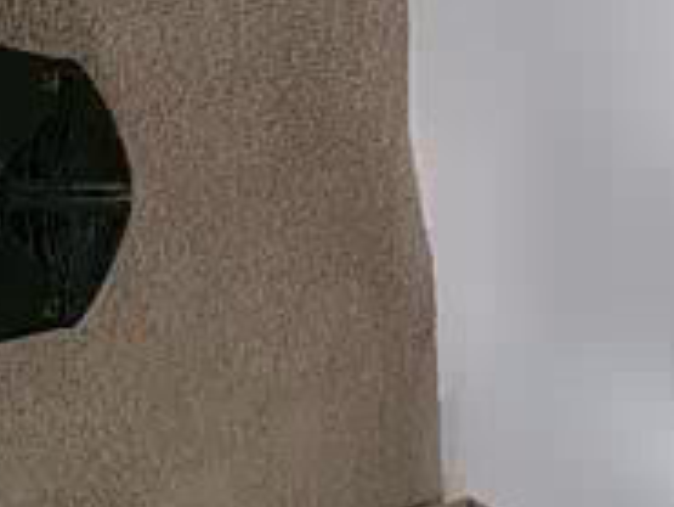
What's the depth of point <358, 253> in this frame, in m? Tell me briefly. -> Point <358, 253> is at a depth of 0.266 m.
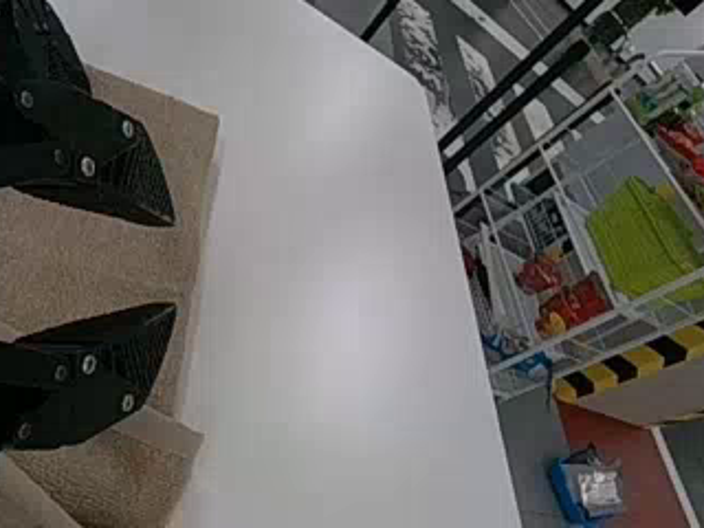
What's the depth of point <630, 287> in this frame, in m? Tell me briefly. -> Point <630, 287> is at a depth of 1.350 m.
